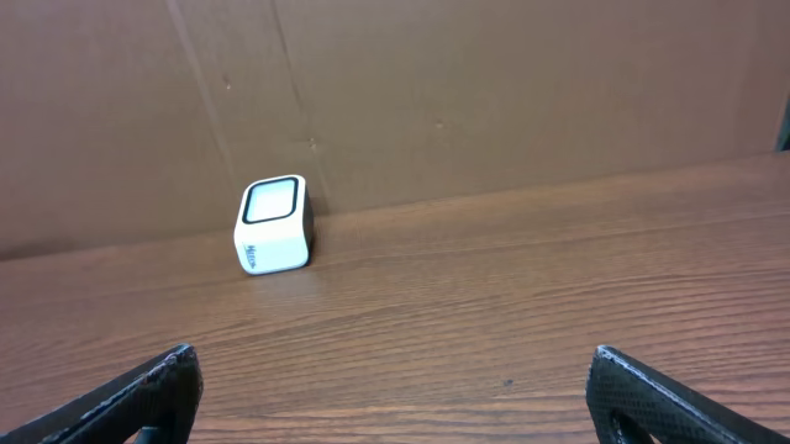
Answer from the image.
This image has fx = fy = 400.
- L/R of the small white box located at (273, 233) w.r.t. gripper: left
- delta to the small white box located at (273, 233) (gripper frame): left: 14.8 cm; down: 14.8 cm; forward: 36.8 cm
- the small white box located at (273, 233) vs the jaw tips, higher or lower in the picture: higher
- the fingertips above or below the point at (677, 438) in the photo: above
